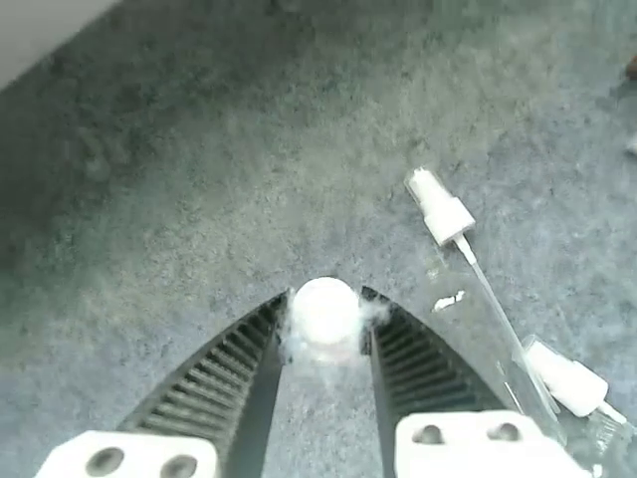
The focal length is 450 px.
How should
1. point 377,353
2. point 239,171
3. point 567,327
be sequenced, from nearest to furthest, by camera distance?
point 377,353 < point 567,327 < point 239,171

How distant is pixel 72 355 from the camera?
0.29 metres

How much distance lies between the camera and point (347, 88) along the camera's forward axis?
0.27m

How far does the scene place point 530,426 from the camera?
0.08 m

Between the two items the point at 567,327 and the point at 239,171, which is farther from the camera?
the point at 239,171

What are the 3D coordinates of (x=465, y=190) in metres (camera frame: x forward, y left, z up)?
(0.257, -0.084, 0.026)

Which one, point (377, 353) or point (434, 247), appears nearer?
point (377, 353)

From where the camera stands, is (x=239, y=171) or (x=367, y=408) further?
(x=239, y=171)

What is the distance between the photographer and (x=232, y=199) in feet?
0.92

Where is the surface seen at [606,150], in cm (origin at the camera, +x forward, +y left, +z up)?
(24.6, -15.7, 4.7)

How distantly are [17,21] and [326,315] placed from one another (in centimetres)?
29.0

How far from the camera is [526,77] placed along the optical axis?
0.836 ft

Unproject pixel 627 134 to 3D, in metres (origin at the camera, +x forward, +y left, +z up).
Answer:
(0.244, -0.168, 0.055)

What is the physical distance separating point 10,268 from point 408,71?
11.37 inches

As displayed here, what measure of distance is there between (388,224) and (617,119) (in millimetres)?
136

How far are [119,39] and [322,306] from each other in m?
0.27

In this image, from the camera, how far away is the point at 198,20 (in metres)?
0.29

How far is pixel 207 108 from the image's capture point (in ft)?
0.94

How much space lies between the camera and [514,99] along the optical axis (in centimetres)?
25.5

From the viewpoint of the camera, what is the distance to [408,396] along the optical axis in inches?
3.62

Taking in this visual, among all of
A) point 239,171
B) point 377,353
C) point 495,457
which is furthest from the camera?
point 239,171

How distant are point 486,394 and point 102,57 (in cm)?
31.4

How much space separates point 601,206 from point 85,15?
339 mm
